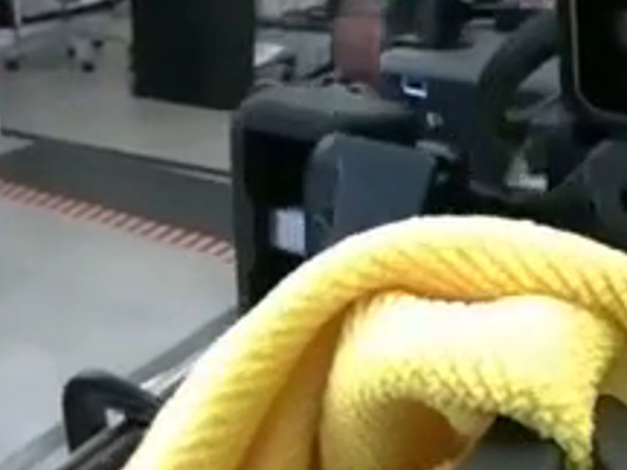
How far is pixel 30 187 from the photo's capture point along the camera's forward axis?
3735 millimetres

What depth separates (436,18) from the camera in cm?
106.1

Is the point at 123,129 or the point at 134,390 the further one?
the point at 123,129

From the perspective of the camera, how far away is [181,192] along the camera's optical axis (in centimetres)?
361.1

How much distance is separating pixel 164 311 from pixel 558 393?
2.695m

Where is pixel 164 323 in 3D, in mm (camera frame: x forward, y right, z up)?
(2686, -394, -245)

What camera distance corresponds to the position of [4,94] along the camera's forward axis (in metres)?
4.934

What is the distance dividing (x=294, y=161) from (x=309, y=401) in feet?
0.324

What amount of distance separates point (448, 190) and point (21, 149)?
13.590 ft

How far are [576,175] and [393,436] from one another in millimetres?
101

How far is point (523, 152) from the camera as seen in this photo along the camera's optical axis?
0.630 ft

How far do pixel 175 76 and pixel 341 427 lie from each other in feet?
15.612

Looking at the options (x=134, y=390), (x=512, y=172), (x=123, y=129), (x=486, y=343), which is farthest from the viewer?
(x=123, y=129)

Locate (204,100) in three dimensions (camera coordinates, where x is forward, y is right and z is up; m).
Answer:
(4.727, -0.497, 0.646)

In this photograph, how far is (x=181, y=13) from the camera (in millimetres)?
4631

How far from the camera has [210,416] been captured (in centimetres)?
10.7

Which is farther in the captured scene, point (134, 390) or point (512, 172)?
point (134, 390)

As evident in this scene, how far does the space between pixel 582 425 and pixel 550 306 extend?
0.58 inches

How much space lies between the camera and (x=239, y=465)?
109 millimetres

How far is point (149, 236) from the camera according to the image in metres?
3.270

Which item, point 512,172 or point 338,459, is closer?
point 338,459

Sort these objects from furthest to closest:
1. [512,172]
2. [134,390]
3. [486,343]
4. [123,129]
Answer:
[123,129] → [134,390] → [512,172] → [486,343]

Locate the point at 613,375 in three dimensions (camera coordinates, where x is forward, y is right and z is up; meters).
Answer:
(0.100, 0.033, -0.016)
